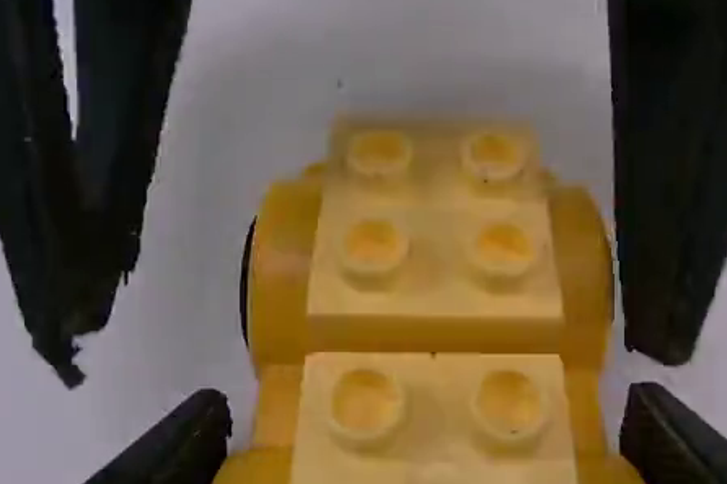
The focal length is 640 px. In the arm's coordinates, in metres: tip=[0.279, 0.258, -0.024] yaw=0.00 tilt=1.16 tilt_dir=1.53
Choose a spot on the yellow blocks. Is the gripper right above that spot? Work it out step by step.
Yellow blocks: at (437, 453)
Spot straight below the gripper: (435, 424)
Gap right in the picture ≈ -0.001 m
Gap up in the picture ≈ -0.011 m
Picture right, in the arm's axes = (cos(yaw), sin(yaw)) = (cos(0.00), sin(0.00)) = (1.000, 0.000)
Picture up, in the arm's axes = (-sin(yaw), cos(yaw)) = (0.000, 1.000)
Move = gap right × picture right + gap up × picture up = -0.001 × (1.000, 0.000) + (-0.011) × (0.000, 1.000) = (-0.001, -0.011) m
New position = tip + move = (0.279, 0.258) + (-0.001, -0.011) = (0.278, 0.247) m
Length of the move = √((-0.001)² + (-0.011)²) = 0.011 m
Lined up (within 0.02 m)? 0.011 < 0.02, so yes
